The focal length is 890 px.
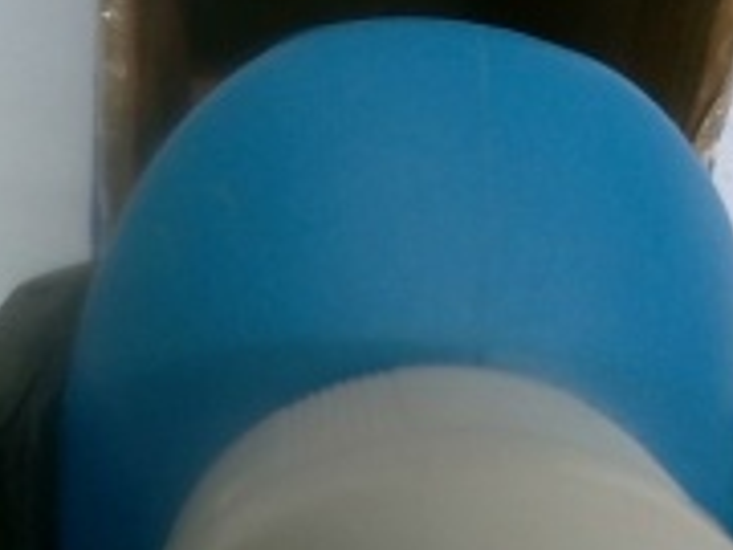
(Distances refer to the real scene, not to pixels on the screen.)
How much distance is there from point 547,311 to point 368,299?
0.57 inches

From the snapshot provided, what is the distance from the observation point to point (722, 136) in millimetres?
323

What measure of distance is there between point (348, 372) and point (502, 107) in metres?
0.028

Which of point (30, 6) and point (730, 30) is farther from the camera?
point (30, 6)

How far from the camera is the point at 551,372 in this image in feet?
0.235

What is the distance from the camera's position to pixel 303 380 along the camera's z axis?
6.9 cm

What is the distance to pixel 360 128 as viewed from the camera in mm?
76

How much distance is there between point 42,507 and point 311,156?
0.039 metres

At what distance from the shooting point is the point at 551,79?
83 mm

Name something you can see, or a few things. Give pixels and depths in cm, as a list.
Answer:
- bottle (409, 372): 6.7 cm

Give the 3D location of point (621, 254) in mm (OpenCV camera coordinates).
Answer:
(21, -2, 77)

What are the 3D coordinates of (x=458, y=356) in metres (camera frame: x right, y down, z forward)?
(0.007, 0.006, 0.070)

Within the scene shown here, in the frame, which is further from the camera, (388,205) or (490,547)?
(388,205)

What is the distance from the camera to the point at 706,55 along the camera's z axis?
149 mm

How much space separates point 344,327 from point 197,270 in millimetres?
13

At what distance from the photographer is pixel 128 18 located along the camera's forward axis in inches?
5.27

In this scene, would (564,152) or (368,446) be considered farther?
(564,152)

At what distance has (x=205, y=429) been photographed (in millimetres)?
71
